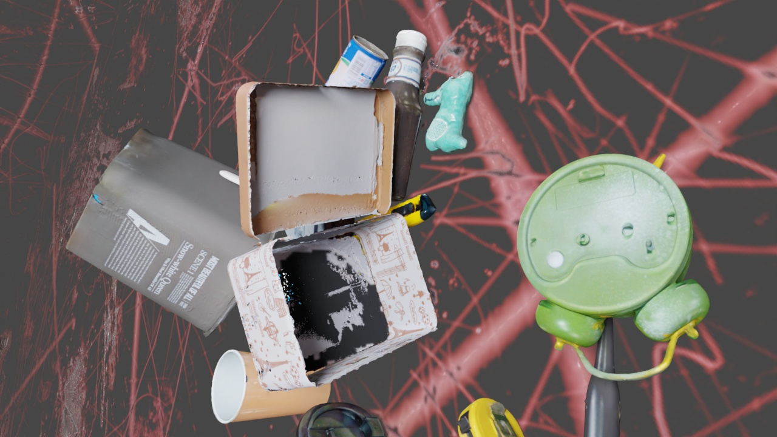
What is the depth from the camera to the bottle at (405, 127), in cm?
64.1
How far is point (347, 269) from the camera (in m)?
0.47
